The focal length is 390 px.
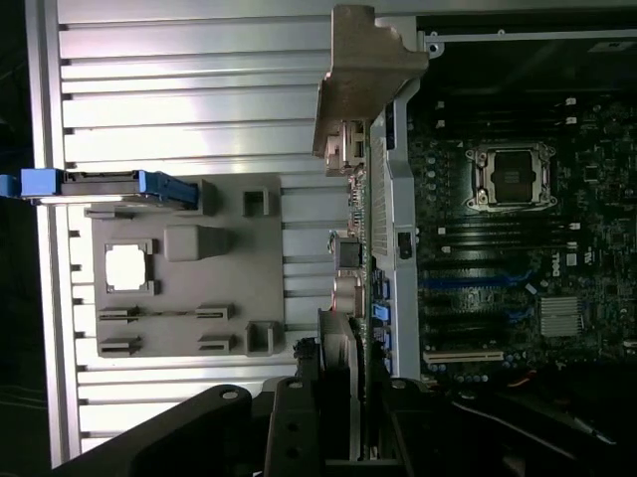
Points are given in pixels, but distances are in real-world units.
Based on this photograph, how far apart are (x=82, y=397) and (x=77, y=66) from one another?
15.39 inches

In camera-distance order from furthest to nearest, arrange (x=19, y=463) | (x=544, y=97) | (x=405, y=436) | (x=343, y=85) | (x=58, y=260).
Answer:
(x=19, y=463)
(x=58, y=260)
(x=544, y=97)
(x=343, y=85)
(x=405, y=436)

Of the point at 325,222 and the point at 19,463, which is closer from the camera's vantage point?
the point at 325,222

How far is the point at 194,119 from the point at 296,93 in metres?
0.121

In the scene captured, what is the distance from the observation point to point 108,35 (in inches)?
17.72

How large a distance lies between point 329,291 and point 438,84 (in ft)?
0.823

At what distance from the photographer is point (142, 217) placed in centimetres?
44.6

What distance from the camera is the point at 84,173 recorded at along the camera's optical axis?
300mm

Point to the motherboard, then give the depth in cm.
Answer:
[518,248], 43.5 cm

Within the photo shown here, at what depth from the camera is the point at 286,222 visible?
1.491 ft

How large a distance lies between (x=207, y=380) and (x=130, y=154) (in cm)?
27.9

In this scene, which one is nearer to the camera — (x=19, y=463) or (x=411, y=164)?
(x=411, y=164)

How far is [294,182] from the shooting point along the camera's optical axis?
0.452 meters

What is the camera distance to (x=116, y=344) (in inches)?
16.82

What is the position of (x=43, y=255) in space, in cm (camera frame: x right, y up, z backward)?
(-32.0, -1.5, -45.3)

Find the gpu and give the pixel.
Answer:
(370,229)

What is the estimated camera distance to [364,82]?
0.357 feet

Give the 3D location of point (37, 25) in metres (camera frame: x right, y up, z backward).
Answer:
(-0.326, 0.254, -0.452)

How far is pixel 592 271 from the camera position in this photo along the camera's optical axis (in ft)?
1.439
